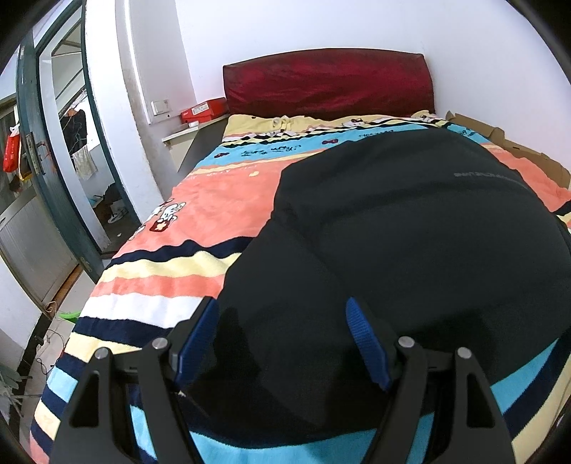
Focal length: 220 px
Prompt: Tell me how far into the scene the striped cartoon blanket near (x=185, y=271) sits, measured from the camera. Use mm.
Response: It's 301 mm away.

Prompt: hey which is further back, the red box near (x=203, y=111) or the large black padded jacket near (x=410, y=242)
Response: The red box, it's more distant.

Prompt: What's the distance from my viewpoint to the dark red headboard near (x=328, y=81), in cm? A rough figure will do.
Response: Approximately 109 cm.

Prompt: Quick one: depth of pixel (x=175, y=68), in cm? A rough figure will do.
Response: Its depth is about 100 cm.

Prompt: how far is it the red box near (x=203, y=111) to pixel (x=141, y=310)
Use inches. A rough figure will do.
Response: Looks like 50 in.

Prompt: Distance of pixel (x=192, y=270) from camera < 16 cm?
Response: no

